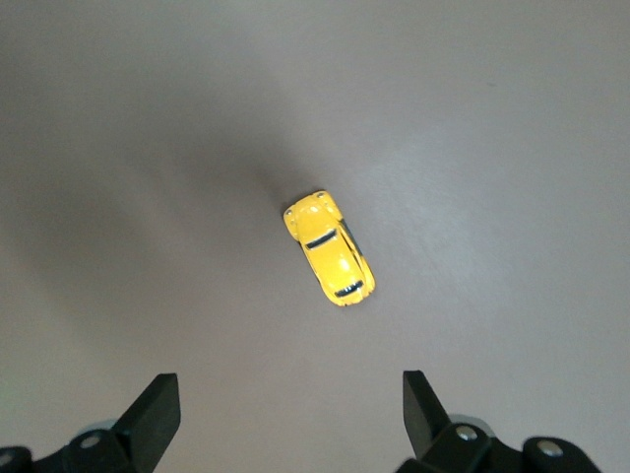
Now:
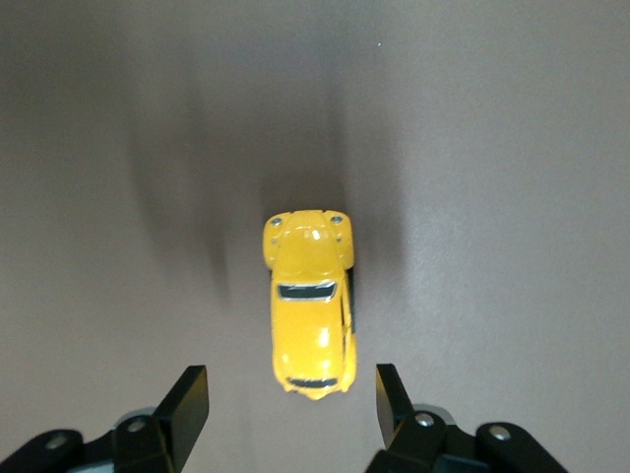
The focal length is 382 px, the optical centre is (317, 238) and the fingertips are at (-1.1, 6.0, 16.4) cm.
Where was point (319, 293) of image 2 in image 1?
[329, 237]
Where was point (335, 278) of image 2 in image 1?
[333, 226]
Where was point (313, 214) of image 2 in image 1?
[306, 199]
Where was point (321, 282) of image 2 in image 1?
[327, 231]
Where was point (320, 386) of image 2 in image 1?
[355, 289]
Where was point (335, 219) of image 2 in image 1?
[319, 195]
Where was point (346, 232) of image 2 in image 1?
[329, 199]
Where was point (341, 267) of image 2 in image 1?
[334, 219]
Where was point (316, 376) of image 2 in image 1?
[349, 284]
